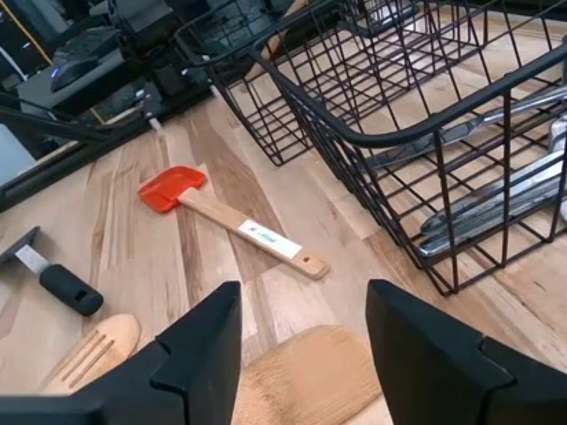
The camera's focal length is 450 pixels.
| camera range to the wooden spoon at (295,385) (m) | 0.238 |
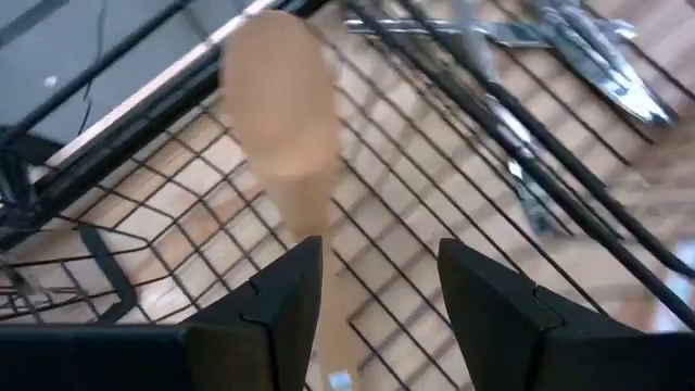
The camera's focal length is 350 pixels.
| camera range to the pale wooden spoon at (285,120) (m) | 0.152 |
